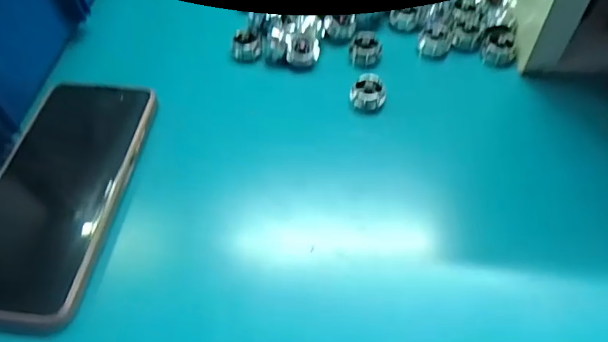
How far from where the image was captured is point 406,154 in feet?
1.578

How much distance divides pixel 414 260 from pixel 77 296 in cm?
38.9

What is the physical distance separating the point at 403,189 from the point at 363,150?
6.1cm

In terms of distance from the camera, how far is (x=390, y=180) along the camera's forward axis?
19.78 inches

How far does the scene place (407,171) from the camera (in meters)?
0.490

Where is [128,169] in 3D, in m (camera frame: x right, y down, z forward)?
(-0.116, -0.001, 0.311)

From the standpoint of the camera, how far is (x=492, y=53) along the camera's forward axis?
0.362 m

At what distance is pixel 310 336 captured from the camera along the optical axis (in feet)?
1.861

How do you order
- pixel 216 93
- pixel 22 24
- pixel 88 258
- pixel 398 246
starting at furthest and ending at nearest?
pixel 398 246 > pixel 216 93 > pixel 22 24 > pixel 88 258

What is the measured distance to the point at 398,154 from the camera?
48.4 cm

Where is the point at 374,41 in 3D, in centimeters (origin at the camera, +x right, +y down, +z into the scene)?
(5.5, -10.2, 36.9)

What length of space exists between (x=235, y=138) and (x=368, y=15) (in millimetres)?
173

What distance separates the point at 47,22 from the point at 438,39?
31.6cm

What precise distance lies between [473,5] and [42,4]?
1.151ft

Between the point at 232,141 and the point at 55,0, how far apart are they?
19.2 centimetres

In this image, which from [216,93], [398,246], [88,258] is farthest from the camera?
[398,246]

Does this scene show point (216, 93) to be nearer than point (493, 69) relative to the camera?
No

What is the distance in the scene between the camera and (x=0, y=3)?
1.073ft

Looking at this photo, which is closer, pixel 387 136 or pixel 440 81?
pixel 440 81

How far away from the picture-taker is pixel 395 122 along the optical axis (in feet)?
1.492

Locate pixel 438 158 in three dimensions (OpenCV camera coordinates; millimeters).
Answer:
(135, -13, 472)

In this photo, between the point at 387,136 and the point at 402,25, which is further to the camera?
the point at 387,136

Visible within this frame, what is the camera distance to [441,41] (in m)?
0.371
